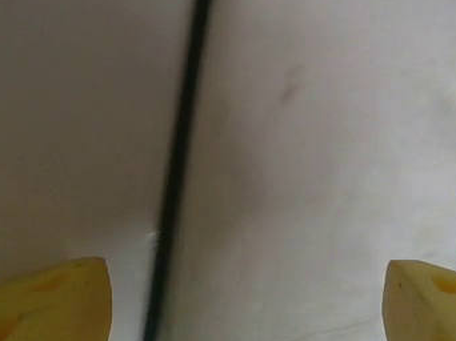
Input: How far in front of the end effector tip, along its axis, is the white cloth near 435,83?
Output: 2.2 in.
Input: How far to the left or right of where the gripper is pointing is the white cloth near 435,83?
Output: Right 1.9 in.
